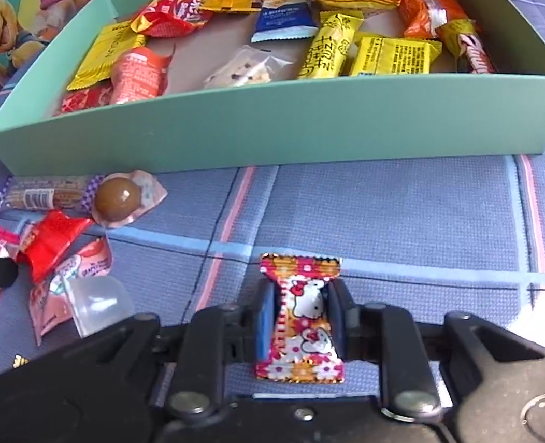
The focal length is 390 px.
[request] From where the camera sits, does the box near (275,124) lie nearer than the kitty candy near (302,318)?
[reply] No
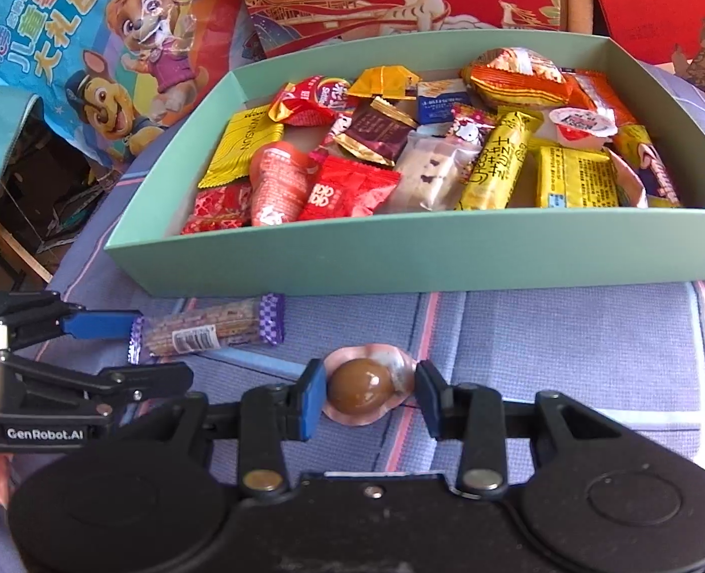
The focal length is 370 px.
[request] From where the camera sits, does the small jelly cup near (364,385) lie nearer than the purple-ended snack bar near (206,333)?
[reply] Yes
